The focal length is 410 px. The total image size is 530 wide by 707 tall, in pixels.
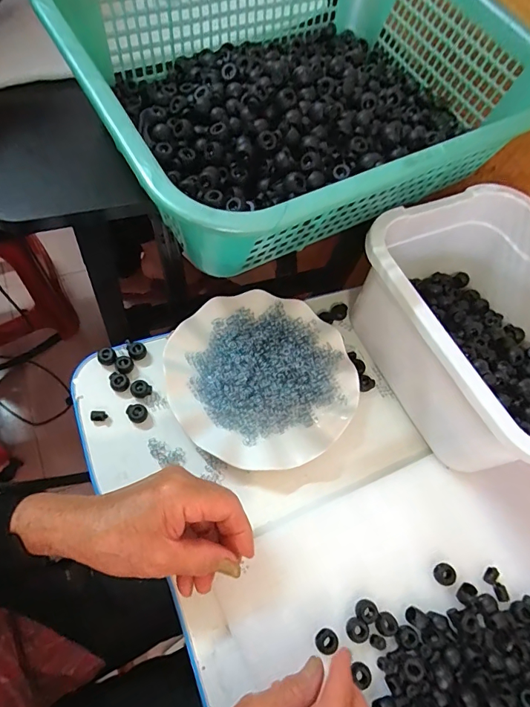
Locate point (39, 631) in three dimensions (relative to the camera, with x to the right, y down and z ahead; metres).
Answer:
(-0.220, 0.271, 0.369)

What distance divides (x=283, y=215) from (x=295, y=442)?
0.210m

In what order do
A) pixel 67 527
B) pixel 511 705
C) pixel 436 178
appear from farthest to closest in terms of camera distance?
pixel 436 178, pixel 511 705, pixel 67 527

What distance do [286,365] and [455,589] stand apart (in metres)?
0.242

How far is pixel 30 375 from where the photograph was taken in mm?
1022

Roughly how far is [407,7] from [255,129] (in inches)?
10.90

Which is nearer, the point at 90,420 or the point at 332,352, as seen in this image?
the point at 90,420

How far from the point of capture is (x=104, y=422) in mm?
376

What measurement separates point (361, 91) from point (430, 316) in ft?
0.723

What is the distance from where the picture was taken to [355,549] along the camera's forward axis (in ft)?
1.179

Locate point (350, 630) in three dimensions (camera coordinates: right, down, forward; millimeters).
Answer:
(68, 223, 320)

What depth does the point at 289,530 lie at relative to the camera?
35.5 centimetres

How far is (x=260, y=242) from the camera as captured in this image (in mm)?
308

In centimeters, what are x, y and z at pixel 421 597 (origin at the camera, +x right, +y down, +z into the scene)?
(13.3, 21.0, 34.7)

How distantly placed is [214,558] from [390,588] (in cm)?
16.7

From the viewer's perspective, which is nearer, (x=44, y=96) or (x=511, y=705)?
(x=511, y=705)

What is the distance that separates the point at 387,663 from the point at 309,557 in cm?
9.7

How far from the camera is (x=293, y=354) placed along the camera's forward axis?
40.2 centimetres

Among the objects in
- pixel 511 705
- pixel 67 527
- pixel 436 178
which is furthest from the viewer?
pixel 436 178

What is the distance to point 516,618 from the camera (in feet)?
1.151

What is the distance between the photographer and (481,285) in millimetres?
491

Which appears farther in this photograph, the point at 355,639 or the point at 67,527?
the point at 355,639

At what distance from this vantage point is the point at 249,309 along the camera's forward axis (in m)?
0.441
